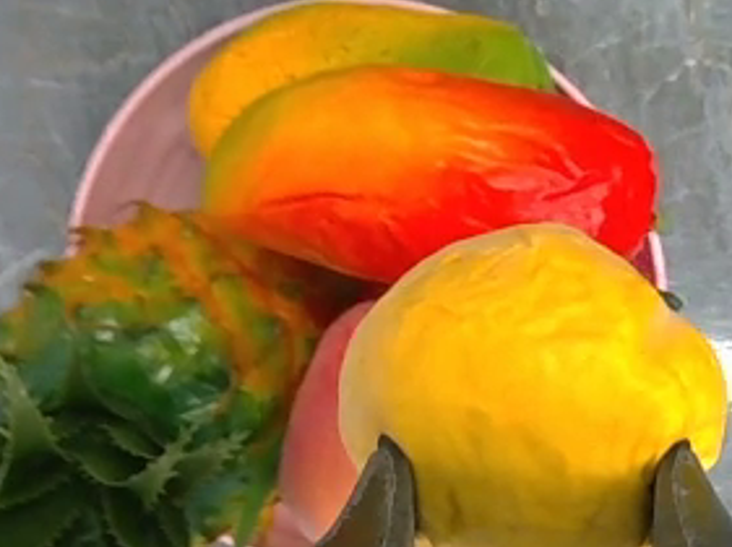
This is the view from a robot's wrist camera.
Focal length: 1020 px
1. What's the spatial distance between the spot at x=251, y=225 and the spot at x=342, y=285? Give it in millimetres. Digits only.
51
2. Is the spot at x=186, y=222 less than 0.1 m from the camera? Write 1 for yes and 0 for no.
0
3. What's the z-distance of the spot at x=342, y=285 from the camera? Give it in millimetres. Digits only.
308
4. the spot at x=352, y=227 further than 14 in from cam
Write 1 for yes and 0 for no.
0
